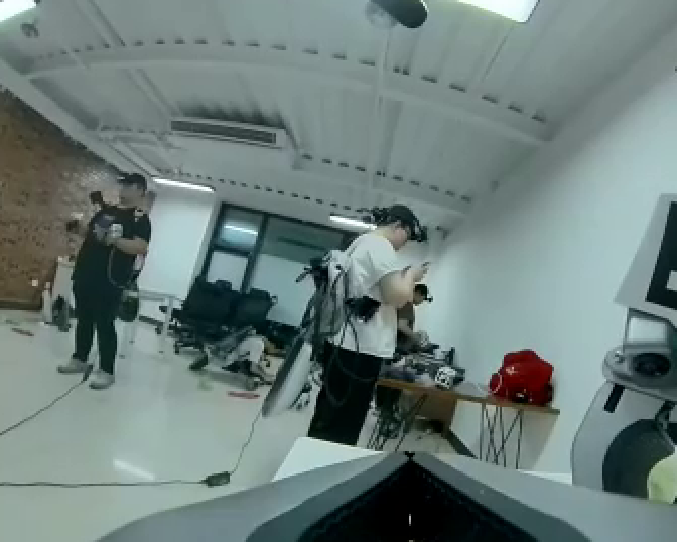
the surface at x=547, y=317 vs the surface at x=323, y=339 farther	the surface at x=547, y=317
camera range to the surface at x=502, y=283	2.37 m
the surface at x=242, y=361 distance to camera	3.36 m
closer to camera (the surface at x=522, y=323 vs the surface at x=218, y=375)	the surface at x=522, y=323
